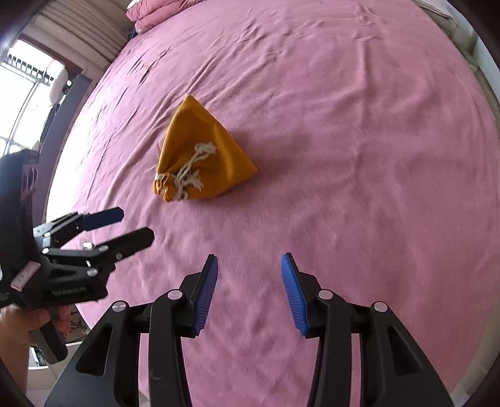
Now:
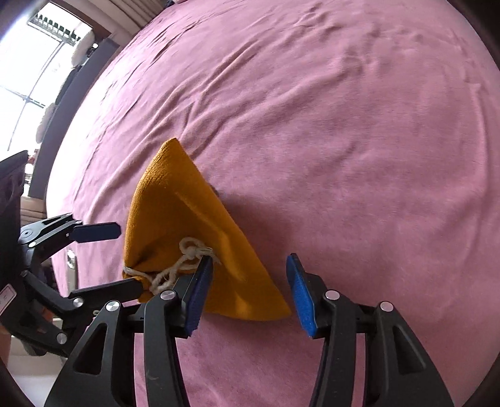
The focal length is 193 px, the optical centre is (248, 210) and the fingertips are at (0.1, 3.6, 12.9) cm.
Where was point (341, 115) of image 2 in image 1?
[264, 82]
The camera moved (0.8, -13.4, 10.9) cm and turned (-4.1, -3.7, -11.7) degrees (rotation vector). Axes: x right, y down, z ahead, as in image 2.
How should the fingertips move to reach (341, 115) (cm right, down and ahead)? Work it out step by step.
Match in image 1: (264, 82)
Lens distortion: too large to triangulate
Depth ~ 13.6 cm
Right of the camera ~ 7.9 cm
Down from the camera ~ -8.1 cm
From the fingertips = (right, down, depth) - fingertips = (7.9, -8.1, 13.6) - (0.1, 3.6, 12.9) = (7.8, -11.7, 0.7) cm
Between the fingers? no
